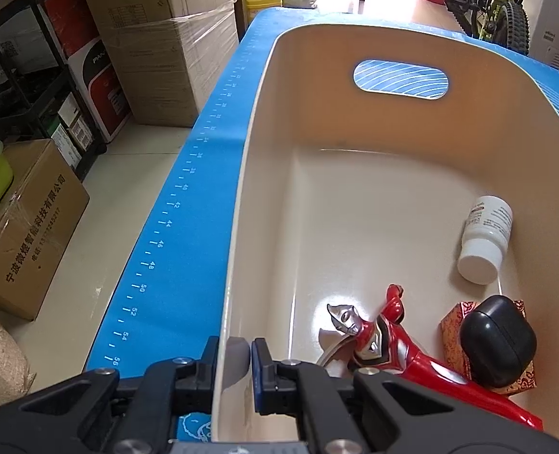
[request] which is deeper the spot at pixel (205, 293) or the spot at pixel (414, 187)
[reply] the spot at pixel (414, 187)
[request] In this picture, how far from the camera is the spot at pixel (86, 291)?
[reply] 72.4 centimetres
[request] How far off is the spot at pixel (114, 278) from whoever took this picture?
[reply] 74.2 centimetres
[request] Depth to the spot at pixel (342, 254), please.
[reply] 25.7 centimetres
